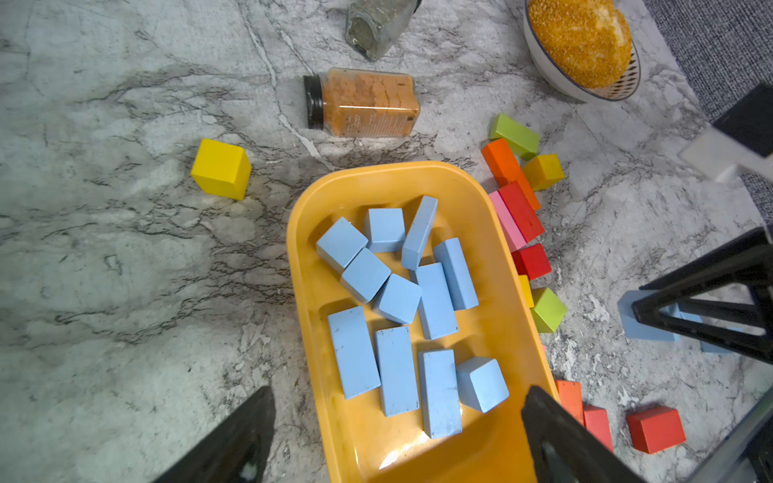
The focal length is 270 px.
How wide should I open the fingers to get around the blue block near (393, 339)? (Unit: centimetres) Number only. 2.8
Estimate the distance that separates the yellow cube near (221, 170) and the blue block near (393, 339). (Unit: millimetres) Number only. 179
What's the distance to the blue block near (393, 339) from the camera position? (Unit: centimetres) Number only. 21.8
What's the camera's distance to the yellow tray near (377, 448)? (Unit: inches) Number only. 8.2
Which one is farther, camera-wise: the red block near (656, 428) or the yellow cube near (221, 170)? red block
